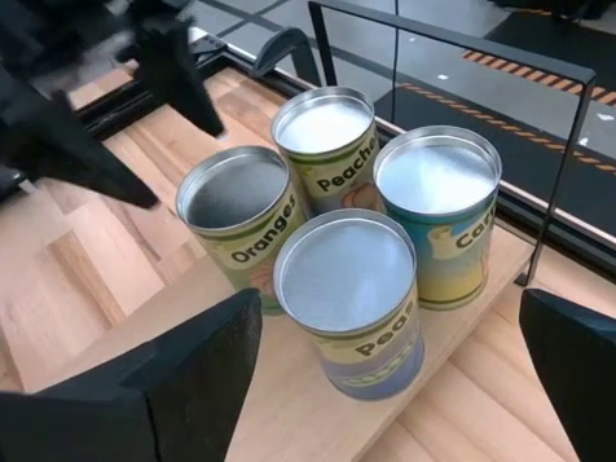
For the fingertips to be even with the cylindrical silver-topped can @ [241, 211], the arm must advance 12.6 cm.
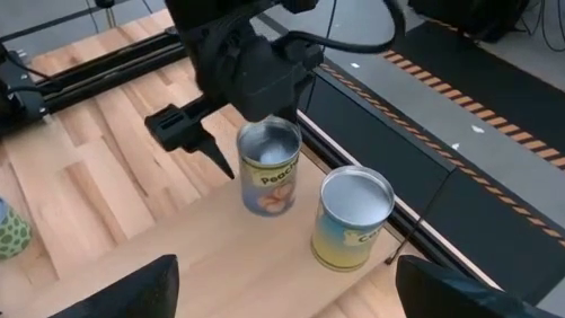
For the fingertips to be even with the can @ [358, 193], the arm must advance 23.0 cm.
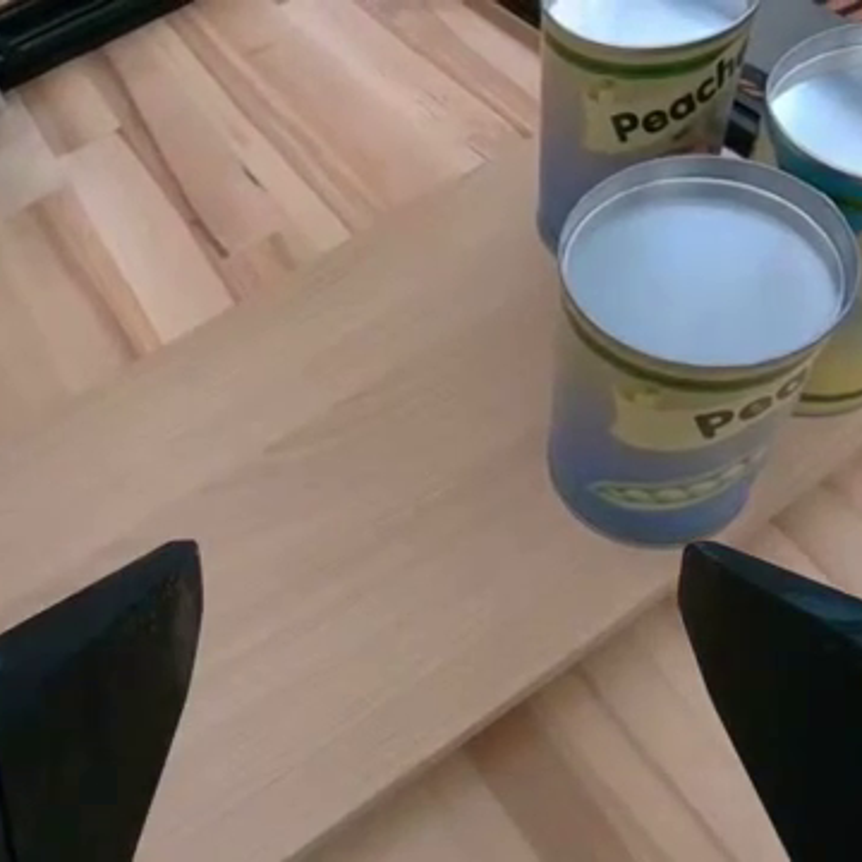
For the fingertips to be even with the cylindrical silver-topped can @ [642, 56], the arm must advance 16.0 cm.
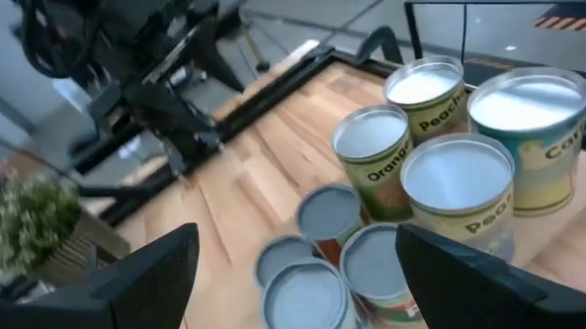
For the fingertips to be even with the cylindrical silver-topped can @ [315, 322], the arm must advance 7.1 cm.
